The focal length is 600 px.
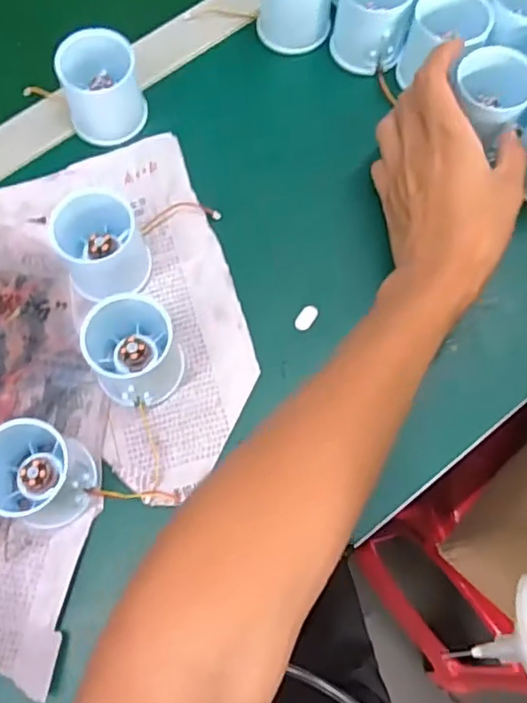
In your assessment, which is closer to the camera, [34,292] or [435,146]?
[435,146]

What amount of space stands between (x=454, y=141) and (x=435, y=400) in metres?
0.15

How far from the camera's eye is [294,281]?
0.41 meters

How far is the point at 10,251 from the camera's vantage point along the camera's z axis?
1.306 ft

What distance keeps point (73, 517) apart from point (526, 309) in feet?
1.04

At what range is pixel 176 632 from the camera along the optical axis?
0.19 m

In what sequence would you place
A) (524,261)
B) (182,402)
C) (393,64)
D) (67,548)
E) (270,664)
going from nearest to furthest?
(270,664), (67,548), (182,402), (524,261), (393,64)

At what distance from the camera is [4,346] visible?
0.38 m

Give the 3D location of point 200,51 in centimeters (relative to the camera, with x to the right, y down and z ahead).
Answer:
(-4.9, -23.1, 47.7)

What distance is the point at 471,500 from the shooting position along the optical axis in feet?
1.99

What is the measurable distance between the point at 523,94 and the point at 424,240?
141 mm

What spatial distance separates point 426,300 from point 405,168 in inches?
3.85

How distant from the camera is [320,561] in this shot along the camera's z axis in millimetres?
240

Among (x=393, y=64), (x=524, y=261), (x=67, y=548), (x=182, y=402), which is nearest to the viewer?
(x=67, y=548)

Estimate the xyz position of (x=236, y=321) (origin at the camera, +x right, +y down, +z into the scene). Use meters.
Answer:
(-0.018, -0.018, 0.387)

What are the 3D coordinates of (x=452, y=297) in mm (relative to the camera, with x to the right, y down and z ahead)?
(101, -28, 327)

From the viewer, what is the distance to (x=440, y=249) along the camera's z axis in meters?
0.34

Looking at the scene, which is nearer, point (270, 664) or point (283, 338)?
point (270, 664)

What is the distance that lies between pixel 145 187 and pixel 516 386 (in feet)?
0.92

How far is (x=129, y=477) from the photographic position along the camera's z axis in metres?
0.35

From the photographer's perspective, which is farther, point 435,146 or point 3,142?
point 3,142

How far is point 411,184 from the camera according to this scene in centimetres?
36.6
